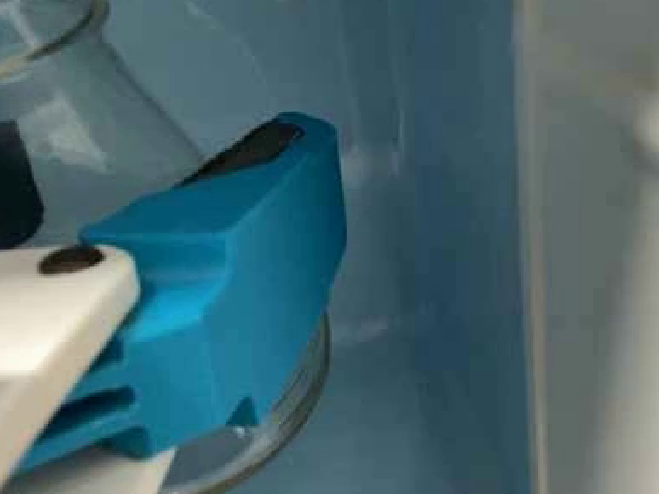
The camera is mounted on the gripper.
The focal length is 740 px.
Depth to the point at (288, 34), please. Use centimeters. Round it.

27 cm

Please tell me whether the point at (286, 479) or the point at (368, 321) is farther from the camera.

The point at (368, 321)

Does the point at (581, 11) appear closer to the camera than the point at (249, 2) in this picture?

Yep

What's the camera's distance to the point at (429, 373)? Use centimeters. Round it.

27 cm

